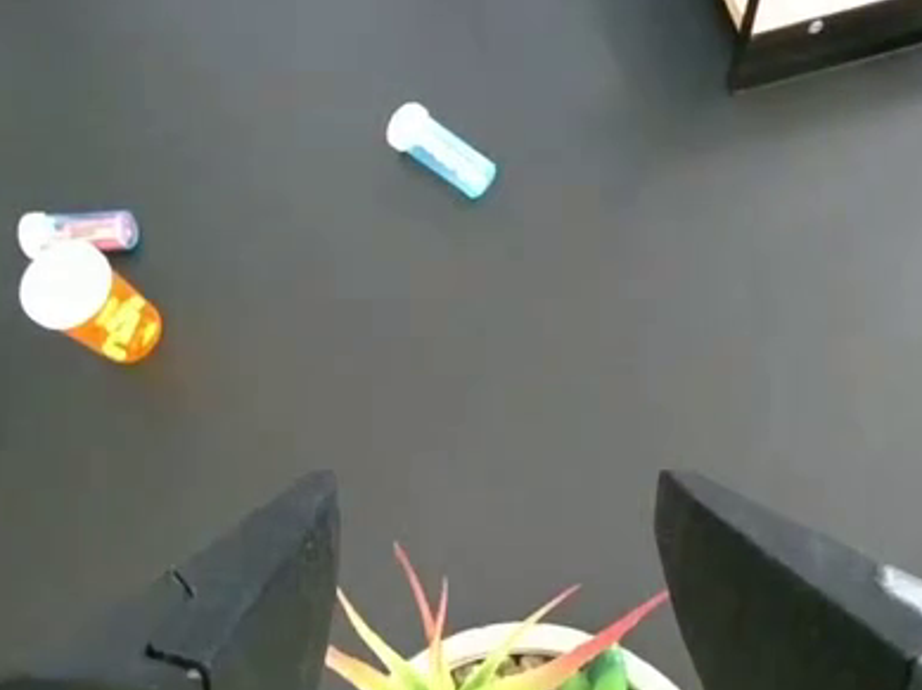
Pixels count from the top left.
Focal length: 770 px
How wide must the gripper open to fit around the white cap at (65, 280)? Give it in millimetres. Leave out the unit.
47
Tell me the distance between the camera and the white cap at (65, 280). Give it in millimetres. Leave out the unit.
390
